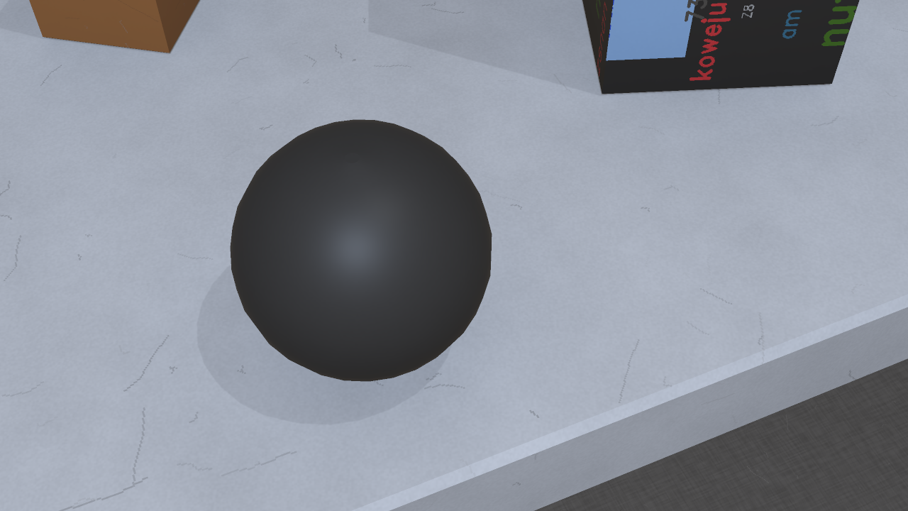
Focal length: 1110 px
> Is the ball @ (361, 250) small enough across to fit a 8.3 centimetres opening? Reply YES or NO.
YES.
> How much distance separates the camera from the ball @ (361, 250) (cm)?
19.9
